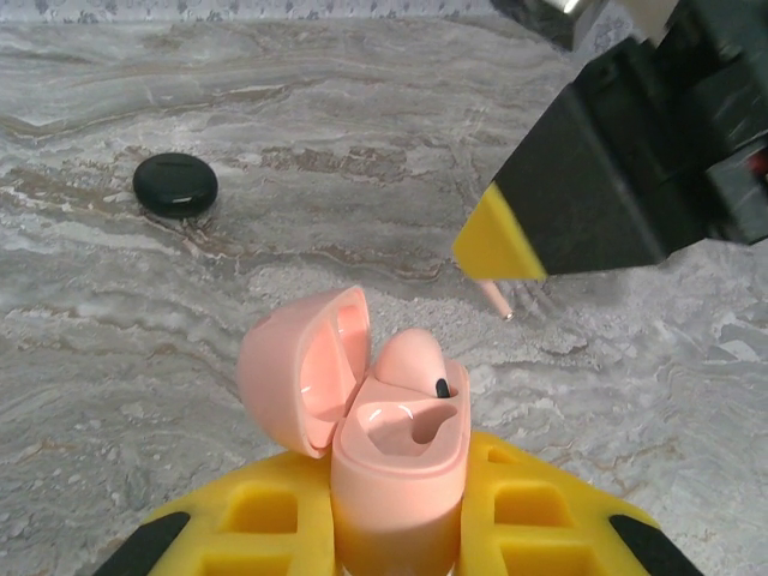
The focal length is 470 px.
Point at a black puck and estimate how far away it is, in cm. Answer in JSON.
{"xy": [175, 184], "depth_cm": 28.7}
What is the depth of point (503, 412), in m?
0.274
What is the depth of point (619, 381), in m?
0.313
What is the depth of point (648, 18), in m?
0.122
